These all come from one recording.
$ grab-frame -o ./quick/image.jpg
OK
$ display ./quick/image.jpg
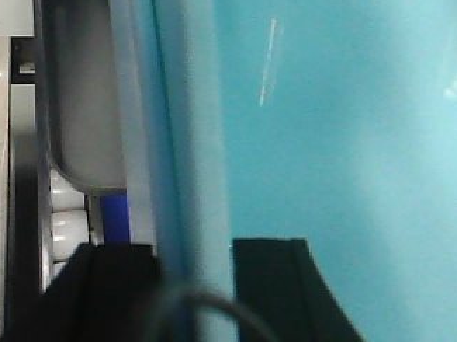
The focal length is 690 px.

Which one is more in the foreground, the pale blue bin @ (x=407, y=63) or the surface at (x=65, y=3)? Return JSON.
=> {"result": "pale blue bin @ (x=407, y=63)"}
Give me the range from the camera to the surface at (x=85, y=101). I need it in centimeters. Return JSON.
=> {"result_cm": 52.0}
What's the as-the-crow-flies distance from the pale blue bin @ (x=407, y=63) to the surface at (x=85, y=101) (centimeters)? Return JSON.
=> {"result_cm": 34.5}
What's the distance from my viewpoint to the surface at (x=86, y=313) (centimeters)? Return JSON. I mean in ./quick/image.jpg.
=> {"result_cm": 8.8}
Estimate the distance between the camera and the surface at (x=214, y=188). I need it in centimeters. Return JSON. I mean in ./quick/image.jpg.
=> {"result_cm": 9.8}
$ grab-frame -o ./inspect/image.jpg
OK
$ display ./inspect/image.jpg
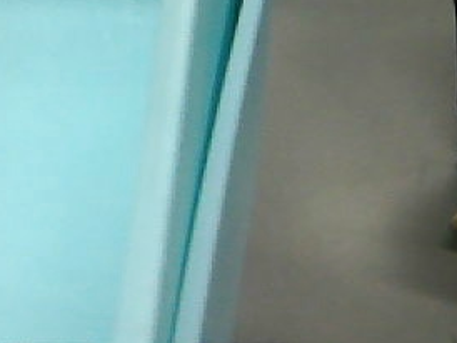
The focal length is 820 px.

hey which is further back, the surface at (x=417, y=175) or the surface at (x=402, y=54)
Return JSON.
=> {"result": "surface at (x=402, y=54)"}
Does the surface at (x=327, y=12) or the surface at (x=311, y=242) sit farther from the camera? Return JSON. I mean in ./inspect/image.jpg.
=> {"result": "surface at (x=327, y=12)"}
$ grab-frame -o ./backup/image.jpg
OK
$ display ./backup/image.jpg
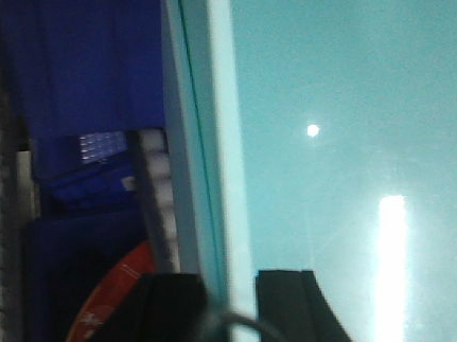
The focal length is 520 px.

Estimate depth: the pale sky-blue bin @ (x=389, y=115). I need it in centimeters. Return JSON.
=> {"result_cm": 21.7}
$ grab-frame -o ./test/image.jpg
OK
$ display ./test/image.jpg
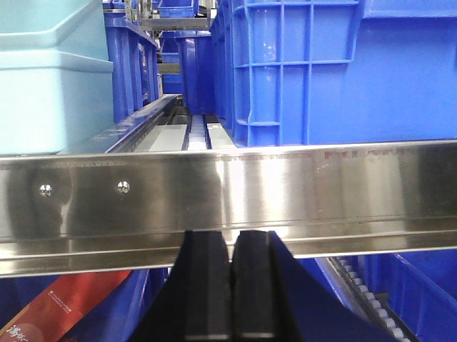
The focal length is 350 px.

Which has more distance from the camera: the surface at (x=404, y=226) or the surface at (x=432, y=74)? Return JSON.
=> {"result": "surface at (x=432, y=74)"}
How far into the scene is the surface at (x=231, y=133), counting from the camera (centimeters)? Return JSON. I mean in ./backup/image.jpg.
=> {"result_cm": 10.1}
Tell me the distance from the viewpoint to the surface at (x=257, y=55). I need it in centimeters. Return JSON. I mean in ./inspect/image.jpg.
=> {"result_cm": 20.7}
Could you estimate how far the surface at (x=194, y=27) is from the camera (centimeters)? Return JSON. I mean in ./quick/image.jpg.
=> {"result_cm": 10.4}
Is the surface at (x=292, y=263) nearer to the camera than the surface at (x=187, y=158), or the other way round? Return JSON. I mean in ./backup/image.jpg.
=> {"result": "surface at (x=187, y=158)"}
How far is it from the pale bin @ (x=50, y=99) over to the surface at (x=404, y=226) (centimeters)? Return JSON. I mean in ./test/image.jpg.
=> {"result_cm": 34.8}
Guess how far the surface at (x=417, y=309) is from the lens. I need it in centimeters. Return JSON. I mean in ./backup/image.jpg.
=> {"result_cm": 20.6}
